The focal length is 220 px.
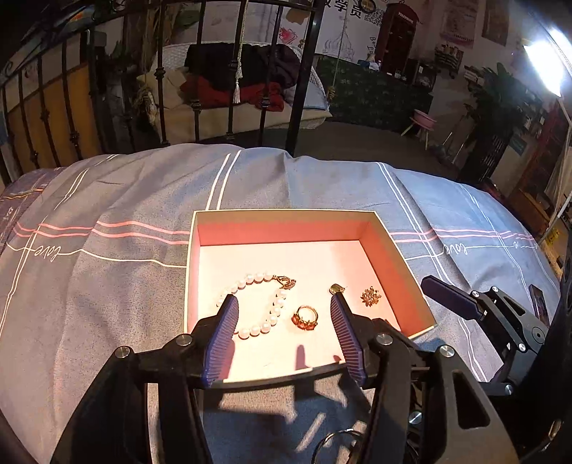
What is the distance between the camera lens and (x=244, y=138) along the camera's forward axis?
1164 mm

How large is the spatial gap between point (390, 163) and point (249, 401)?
6.401 ft

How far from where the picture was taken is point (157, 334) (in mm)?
145

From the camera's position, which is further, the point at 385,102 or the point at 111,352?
the point at 385,102

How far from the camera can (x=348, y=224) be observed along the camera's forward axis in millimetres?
249

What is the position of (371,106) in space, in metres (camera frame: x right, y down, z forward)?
(0.983, -1.468, 2.129)

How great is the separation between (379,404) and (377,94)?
278.1cm

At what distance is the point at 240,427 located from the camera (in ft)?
0.362

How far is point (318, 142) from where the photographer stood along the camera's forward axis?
5.630 feet

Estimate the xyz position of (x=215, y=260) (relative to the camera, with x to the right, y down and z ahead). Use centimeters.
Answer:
(-7.2, 2.8, 21.7)

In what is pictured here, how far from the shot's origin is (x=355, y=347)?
0.069 m

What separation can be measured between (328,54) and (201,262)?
8.906ft

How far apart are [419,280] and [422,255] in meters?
0.049

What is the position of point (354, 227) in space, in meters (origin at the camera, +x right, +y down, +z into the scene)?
(0.082, -0.006, 0.255)

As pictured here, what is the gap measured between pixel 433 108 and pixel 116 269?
356.7cm

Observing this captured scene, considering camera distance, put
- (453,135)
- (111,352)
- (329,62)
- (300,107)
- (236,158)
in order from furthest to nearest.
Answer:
(453,135) → (329,62) → (300,107) → (236,158) → (111,352)

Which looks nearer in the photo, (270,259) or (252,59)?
(270,259)

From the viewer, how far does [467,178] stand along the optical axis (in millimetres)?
1616

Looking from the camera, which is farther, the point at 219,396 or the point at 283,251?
the point at 283,251

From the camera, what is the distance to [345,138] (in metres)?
1.889

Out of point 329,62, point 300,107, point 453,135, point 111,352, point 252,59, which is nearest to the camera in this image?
point 111,352

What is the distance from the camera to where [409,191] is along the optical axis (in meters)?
0.374

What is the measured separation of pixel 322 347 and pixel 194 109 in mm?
703
